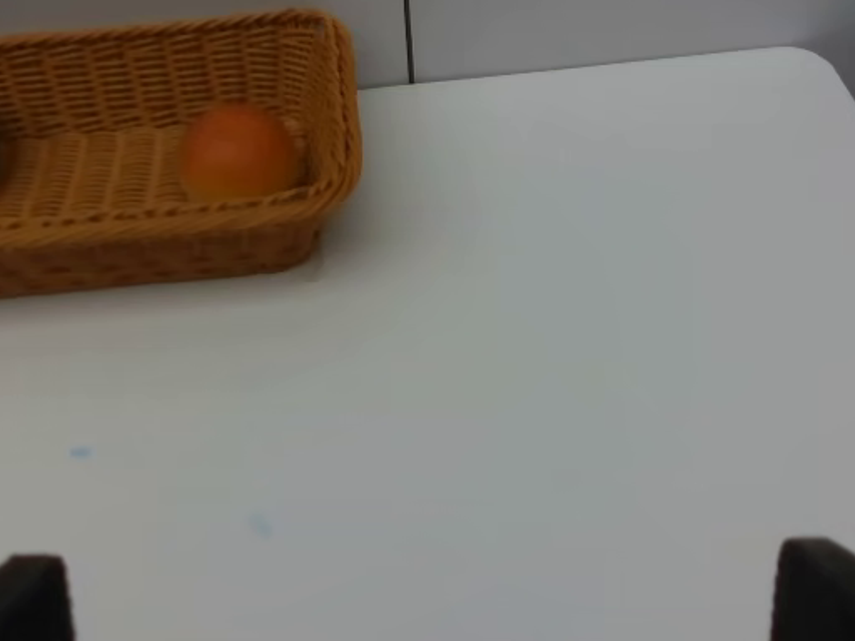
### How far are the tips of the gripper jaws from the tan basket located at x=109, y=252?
427 millimeters

